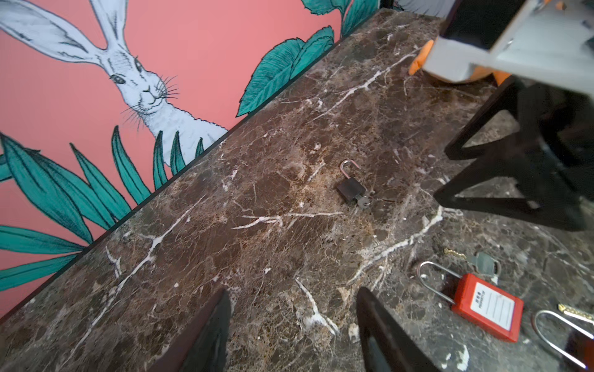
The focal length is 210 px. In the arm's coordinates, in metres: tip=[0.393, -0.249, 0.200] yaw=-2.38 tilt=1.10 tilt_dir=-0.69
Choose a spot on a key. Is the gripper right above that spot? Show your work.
Key: at (482, 262)
Going straight down, the gripper lands at: (322, 324)
Gap right in the image ≈ 0.186 m
Gap up in the image ≈ 0.052 m
Image right, in the arm's axes = (cos(yaw), sin(yaw)) = (cos(-2.38), sin(-2.38)) = (-0.724, -0.690)
Image up, in the arm's axes = (-sin(yaw), cos(yaw)) = (0.690, -0.724)
Move = gap right * image right + gap up * image up = 0.186 * (-0.724, -0.690) + 0.052 * (0.690, -0.724) = (-0.099, -0.166) m
New position = tip + move = (0.393, -0.249) + (-0.099, -0.166) = (0.294, -0.415) m
Length of the move = sqrt((-0.099)^2 + (-0.166)^2) = 0.193 m
Lined up (within 0.02 m)? 0.193 >= 0.02, so no
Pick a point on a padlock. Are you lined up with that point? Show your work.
Padlock: at (350, 188)
Going straight down, the gripper lands at: (322, 324)
Gap right in the image ≈ 0.058 m
Gap up in the image ≈ 0.156 m
Image right, in the arm's axes = (cos(yaw), sin(yaw)) = (cos(-2.38), sin(-2.38)) = (-0.724, -0.690)
Image up, in the arm's axes = (-sin(yaw), cos(yaw)) = (0.690, -0.724)
Move = gap right * image right + gap up * image up = 0.058 * (-0.724, -0.690) + 0.156 * (0.690, -0.724) = (0.066, -0.153) m
New position = tip + move = (0.393, -0.249) + (0.066, -0.153) = (0.459, -0.402) m
Length of the move = sqrt(0.066^2 + (-0.153)^2) = 0.167 m
Lined up (within 0.02 m)? 0.167 >= 0.02, so no
